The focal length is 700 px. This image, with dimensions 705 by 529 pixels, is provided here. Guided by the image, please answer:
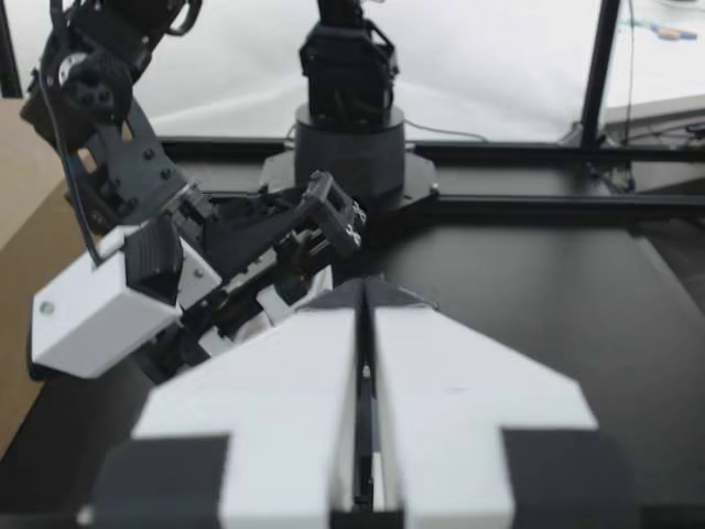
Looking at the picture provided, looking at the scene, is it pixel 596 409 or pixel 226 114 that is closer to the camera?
pixel 596 409

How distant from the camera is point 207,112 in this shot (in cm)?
101.7

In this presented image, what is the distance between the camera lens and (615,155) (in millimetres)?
912

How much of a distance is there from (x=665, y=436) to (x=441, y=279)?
246mm

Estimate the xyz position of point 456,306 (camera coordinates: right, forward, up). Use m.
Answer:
(0.073, 0.624, -0.041)

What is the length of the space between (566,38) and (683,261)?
353 mm

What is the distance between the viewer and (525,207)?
2.547 feet

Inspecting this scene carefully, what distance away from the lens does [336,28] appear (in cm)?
62.5

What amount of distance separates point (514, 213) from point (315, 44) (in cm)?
29.0

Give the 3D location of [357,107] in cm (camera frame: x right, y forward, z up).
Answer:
(-1.7, 70.0, 15.3)

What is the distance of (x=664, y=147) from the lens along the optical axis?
91.6 cm

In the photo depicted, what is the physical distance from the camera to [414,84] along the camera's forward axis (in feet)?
3.407

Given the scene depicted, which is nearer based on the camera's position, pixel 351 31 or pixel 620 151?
pixel 351 31

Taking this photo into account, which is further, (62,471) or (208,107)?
(208,107)

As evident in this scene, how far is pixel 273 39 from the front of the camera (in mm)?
1033

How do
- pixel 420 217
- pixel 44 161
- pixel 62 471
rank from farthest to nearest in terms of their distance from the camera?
pixel 420 217
pixel 44 161
pixel 62 471

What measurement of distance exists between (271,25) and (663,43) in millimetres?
813

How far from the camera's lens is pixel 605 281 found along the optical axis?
664 mm

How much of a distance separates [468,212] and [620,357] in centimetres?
26.6

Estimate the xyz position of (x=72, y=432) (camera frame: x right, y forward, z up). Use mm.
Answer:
(-208, 484, -119)

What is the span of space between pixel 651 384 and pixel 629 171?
0.425 meters

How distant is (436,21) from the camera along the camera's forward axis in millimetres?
967

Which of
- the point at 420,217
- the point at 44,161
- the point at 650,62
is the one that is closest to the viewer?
the point at 44,161
